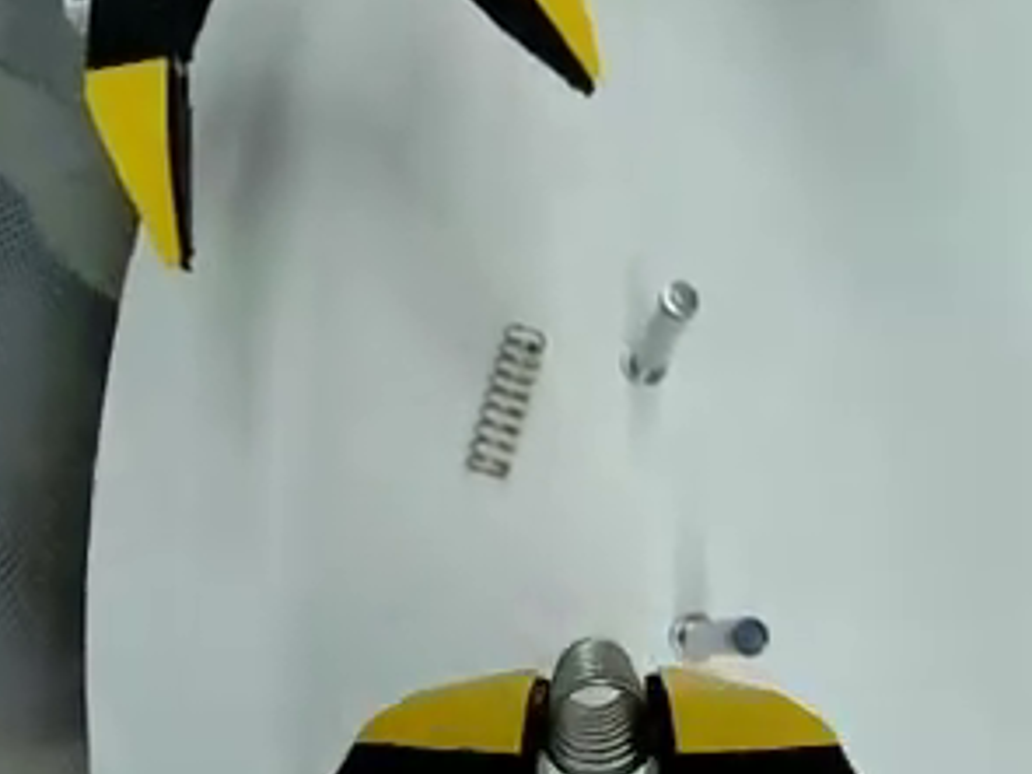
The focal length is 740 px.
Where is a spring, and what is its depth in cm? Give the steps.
Pixel: (516, 376)
Edges: (483, 475), (529, 328)
Span in the image = √((529 − 483)² + (475 − 328)²) = 154 px
True span ≈ 5.5 cm
Depth = focal length × true span ÷ span in the image = 740 × 5.5 ÷ 154 = 26.4 cm
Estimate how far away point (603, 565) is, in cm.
24.2
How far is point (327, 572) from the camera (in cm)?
23.1
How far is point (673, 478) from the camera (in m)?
0.26
